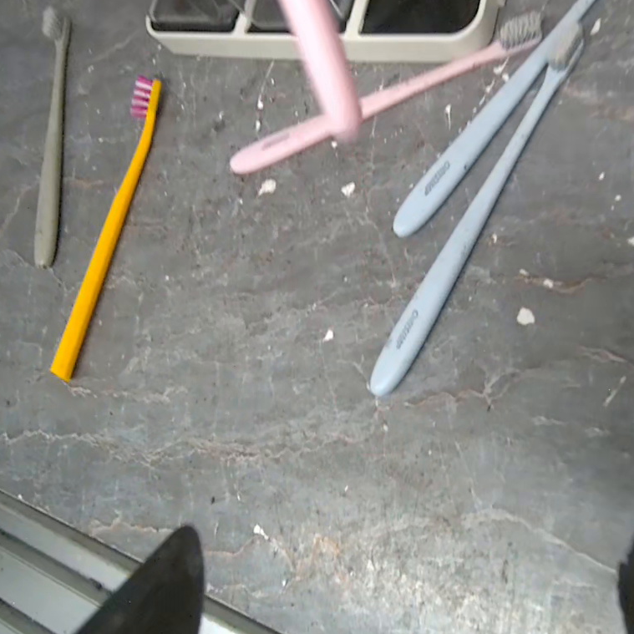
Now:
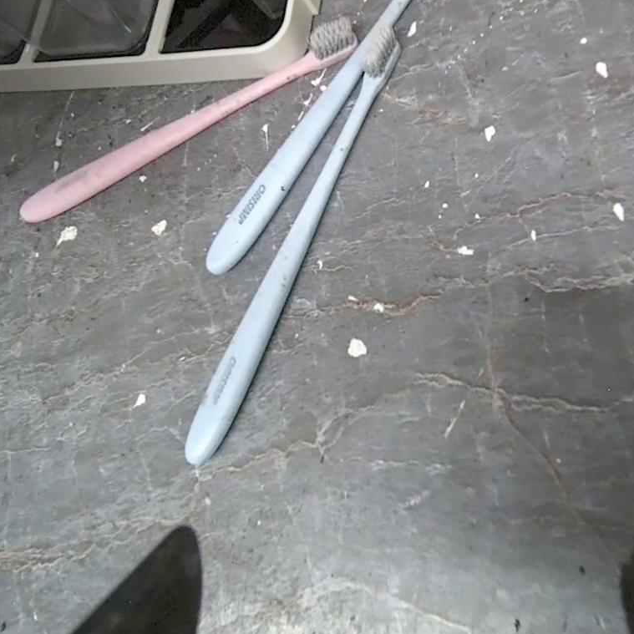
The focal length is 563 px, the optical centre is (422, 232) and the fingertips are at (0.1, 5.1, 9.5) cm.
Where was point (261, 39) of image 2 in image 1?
[448, 26]
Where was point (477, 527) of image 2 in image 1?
[630, 487]
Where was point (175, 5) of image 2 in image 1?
out of view
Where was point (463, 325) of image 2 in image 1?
[628, 309]
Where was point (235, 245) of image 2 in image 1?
[420, 213]
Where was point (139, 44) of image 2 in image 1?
[340, 24]
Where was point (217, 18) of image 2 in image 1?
[408, 4]
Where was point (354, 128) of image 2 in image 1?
[534, 117]
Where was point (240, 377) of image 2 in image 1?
[420, 329]
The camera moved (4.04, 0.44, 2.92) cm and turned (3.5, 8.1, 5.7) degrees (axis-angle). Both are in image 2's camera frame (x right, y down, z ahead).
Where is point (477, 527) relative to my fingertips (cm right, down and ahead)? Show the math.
Match in image 1: (630, 487)
Lens distortion: small
With the camera's turn undone = (630, 487) rotated by (-3.5, -8.1, -5.7) degrees = (573, 499)
Disparity in x = 573 - 477 = 96 px
Pixels from centre = 573 - 422 = 151 px
Depth = (focal length * move right - pixels from centre * move ahead) / disparity = (563 * 4.04 - 151 * 2.92) / 96 = (2274.52 - 440.92) / 96 = 1833.6 / 96 = 19.1 cm
Right of the camera ~ 1.9 cm
Down from the camera ~ 9.4 cm
Offset = (right, down, depth) - fingertips = (1.9, 9.4, 19.1) - (0.1, 5.1, 9.5) = (1.8, 4.3, 9.6) cm
Would closing now pinch that exact spot? no
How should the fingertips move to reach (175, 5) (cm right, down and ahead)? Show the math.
Match in image 1: out of view, so can't triangulate
Depth ~ 27.4 cm
Right of the camera ~ -12.0 cm
Down from the camera ~ -10.3 cm
Offset = (right, down, depth) - fingertips = (-12.0, -10.3, 27.4) - (0.1, 5.1, 9.5) = (-12.1, -15.4, 17.9) cm
Would closing now pinch that exact spot? no
